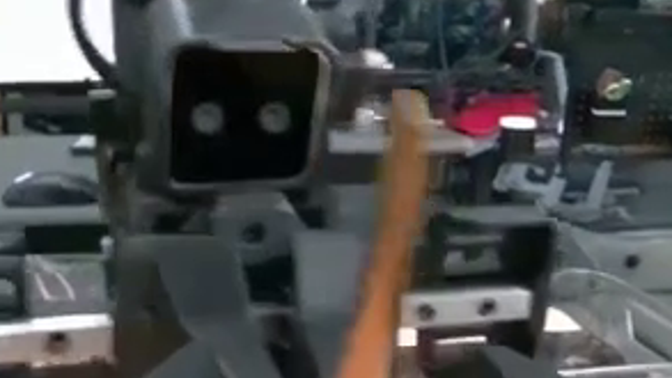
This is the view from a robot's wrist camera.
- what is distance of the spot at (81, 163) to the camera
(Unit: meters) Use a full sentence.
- Seen from the camera, the spot at (81, 163) lies at a depth of 1.158 m.
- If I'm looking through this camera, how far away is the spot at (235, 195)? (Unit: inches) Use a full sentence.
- In camera coordinates, the spot at (235, 195) has a depth of 8.1 in.
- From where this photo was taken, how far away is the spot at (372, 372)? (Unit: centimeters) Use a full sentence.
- The range from the camera to the spot at (372, 372) is 11.2 cm.
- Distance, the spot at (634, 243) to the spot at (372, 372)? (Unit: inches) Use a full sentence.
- The distance of the spot at (634, 243) from the spot at (372, 372) is about 148.5 in.
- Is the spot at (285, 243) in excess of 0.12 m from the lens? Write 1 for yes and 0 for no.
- 1
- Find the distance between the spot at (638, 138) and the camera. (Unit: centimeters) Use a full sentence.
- The spot at (638, 138) is at a depth of 223.0 cm.
